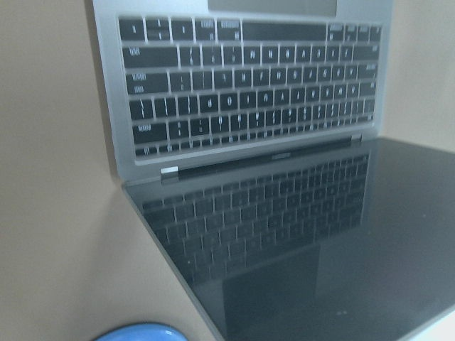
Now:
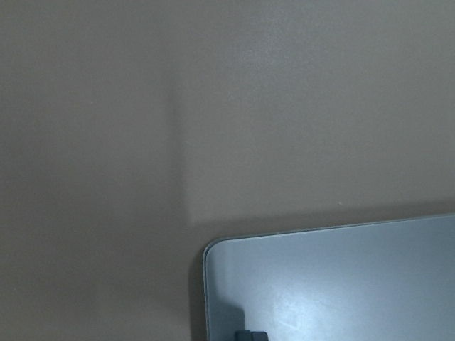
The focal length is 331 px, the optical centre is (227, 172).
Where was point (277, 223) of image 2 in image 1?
out of view
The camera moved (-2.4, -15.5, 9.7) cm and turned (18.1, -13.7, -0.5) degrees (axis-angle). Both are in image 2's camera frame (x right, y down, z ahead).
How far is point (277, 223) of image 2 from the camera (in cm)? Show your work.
Match in image 1: out of view, so can't triangulate
Depth ≈ 18.6 cm
